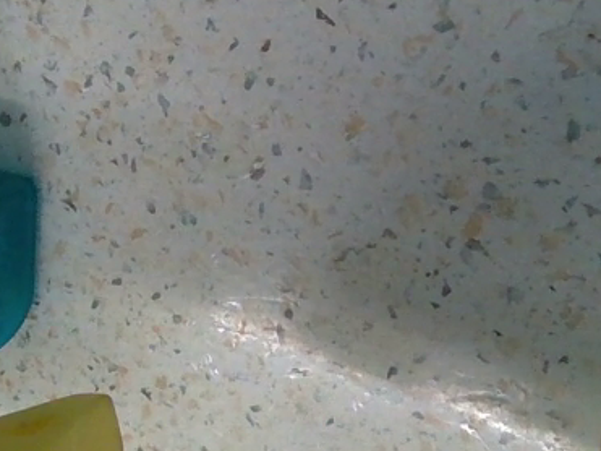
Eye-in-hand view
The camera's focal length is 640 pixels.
What's the camera's distance to the point at 102,416? -> 9.3 cm.
Estimate the camera's range to the point at 172,315. -> 13.3 cm.
Give me the range from the camera to the point at 494,258. -> 10.3 cm.
In three-dimensional space, how far apart are the point at 193,245 and the point at 132,276? -> 1.7 cm.
If I drew a straight line from the point at 258,281 to the point at 102,416, how long would it be? -> 4.0 cm.
Estimate how far from the lens the point at 132,276 is. -> 13.6 cm.
Where along the depth axis is the point at 193,245, counting from the camera? -> 12.8 cm.
depth of the point at 217,99 -> 11.9 cm.
